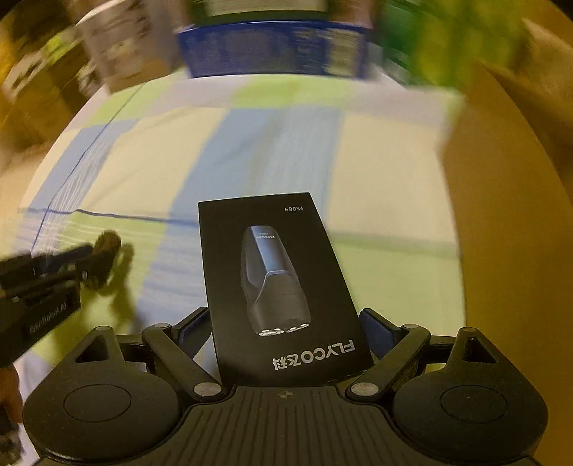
nearest pick (the spot at 321,330, the spot at 180,182) - the spot at 321,330
direct distance the spot at 180,182–the flat black cardboard shaver box at 283,287 - 18.8 cm
depth at the spot at 128,322 - 19.4 cm
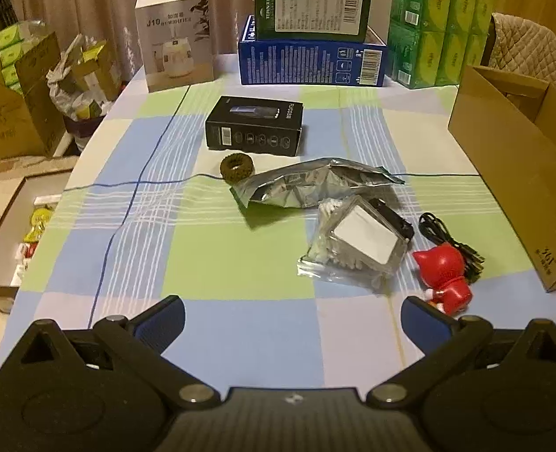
nearest pick (the white humidifier box at 176,44, the spot at 516,269) - the spot at 516,269
direct distance the red toy at 445,277–the white humidifier box at 176,44 - 56.7 cm
depth at the red toy at 445,277 - 27.6 cm
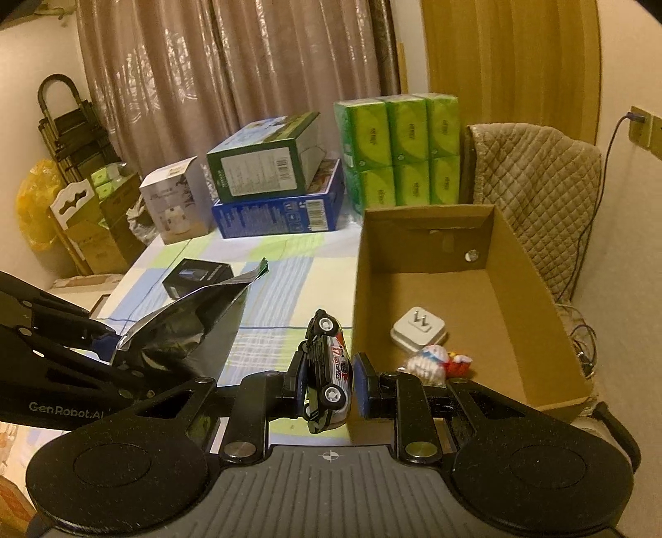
nearest pick (the small toy race car at 329,364, the spot at 111,256) - the small toy race car at 329,364
direct distance the spot at 483,514–the white plug adapter at 418,329 - 37.2 cm
depth at the white carton at 173,207 - 68.1 cm
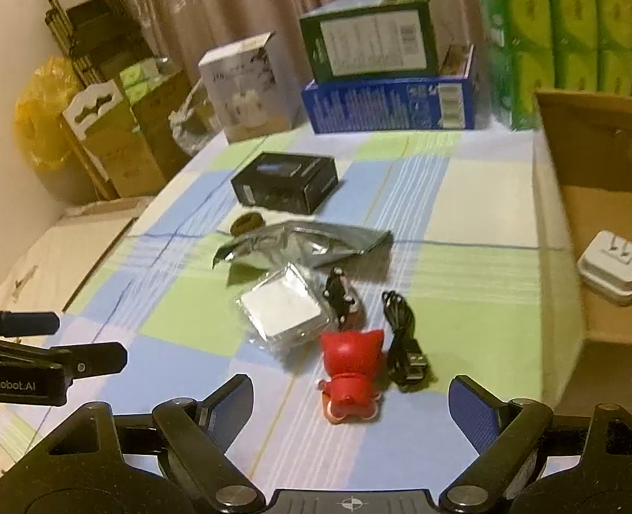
nearest pick (the white plug adapter at 612,266, the silver foil pouch at 299,247) - the white plug adapter
direct distance the white plug adapter at 612,266–the spot at 370,307 - 23.3 cm
depth at the spot at 293,372 - 33.6 cm
